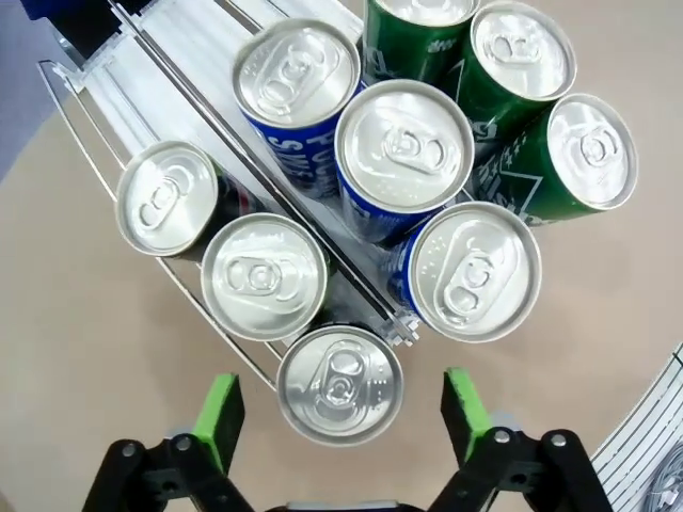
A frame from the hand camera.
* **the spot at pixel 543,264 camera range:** 27.8cm
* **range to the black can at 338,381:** 15.2cm
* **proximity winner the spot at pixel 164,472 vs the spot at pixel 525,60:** the spot at pixel 164,472
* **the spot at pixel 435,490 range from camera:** 27.3cm
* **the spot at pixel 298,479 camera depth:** 27.5cm
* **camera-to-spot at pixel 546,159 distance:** 13.7cm
